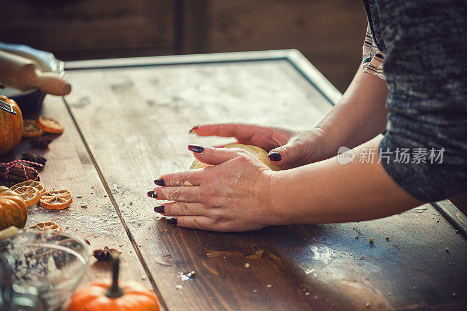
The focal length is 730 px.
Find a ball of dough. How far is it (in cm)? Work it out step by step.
Location: (244, 147)
Endpoints: (193, 161), (267, 154)
Size in pixels = sqrt((267 - 193)^2 + (161 - 154)^2) = 74 px
Actual size: about 11.3 cm
Distance from the camera = focal length * actual size / size in pixels = 730 * 11.3 / 74 = 111.5 cm
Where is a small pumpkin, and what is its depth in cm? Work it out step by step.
Location: (114, 294)
Endpoints: (71, 297), (154, 294)
Size in pixels = sqrt((154 - 71)^2 + (297 - 294)^2) = 83 px
Actual size: about 9.5 cm
Distance from the camera = focal length * actual size / size in pixels = 730 * 9.5 / 83 = 83.6 cm
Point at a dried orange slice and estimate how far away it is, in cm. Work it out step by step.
Location: (30, 184)
Endpoints: (12, 185), (45, 188)
Size in pixels = sqrt((45 - 12)^2 + (188 - 185)^2) = 33 px
Actual size: about 4.8 cm
Distance from the camera = focal length * actual size / size in pixels = 730 * 4.8 / 33 = 106.2 cm
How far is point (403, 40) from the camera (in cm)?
86.6
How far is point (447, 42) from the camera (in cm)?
84.5
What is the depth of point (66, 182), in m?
1.113
